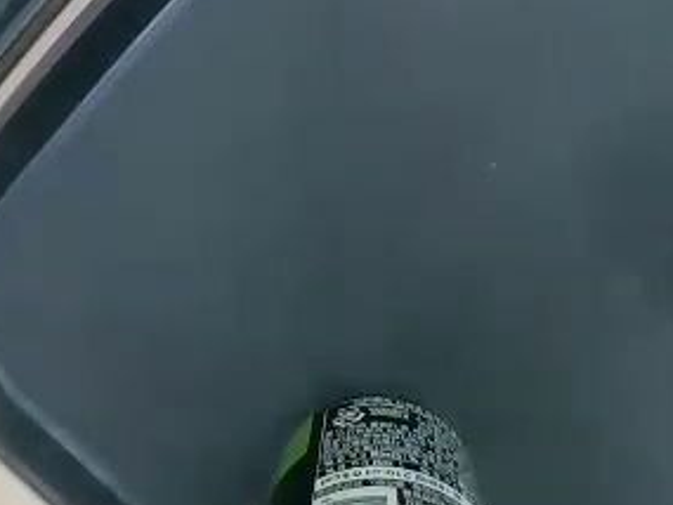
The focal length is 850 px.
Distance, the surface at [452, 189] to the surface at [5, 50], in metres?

Roughly 0.138 metres in a straight line.

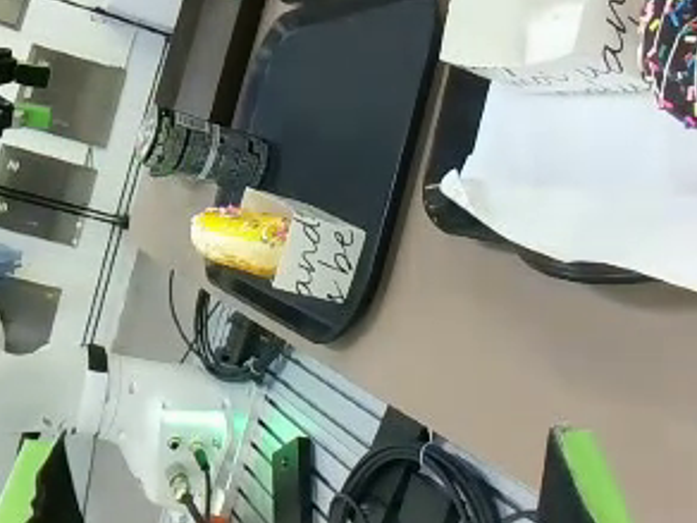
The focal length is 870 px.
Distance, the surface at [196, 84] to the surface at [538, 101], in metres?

Roughly 0.615 metres in a straight line.

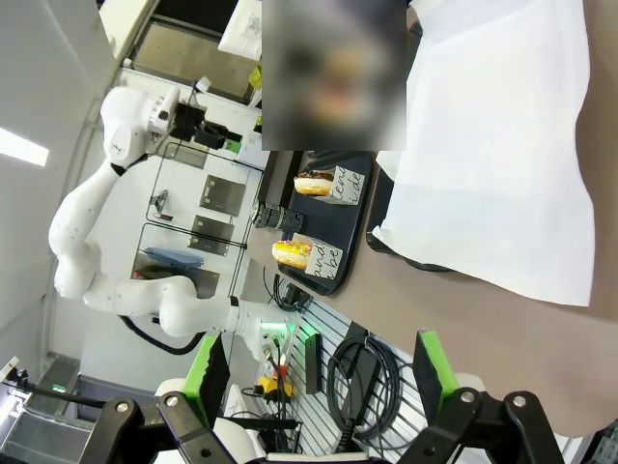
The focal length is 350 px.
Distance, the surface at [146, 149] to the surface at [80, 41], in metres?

Roughly 2.950 metres in a straight line.

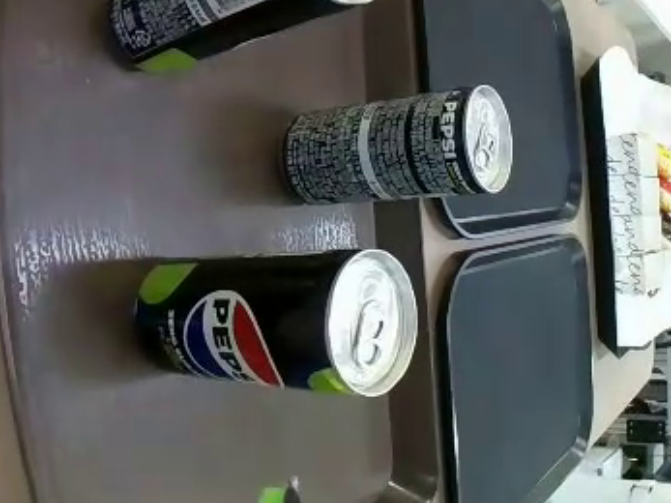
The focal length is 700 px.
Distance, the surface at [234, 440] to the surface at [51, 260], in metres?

Roughly 0.135 metres in a straight line.

